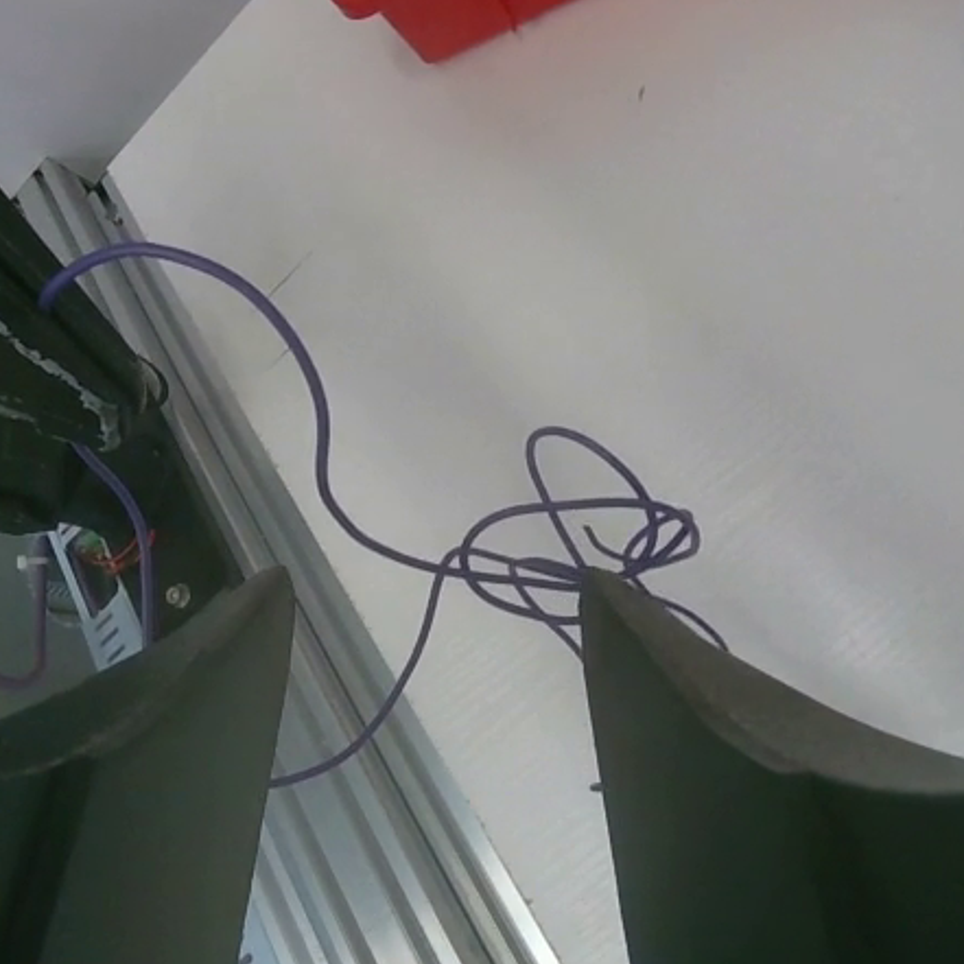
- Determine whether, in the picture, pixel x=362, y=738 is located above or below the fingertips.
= below
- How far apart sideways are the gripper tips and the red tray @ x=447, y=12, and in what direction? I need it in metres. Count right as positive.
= 0.004
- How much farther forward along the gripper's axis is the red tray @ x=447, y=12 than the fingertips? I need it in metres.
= 0.393
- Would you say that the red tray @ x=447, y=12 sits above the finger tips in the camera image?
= yes
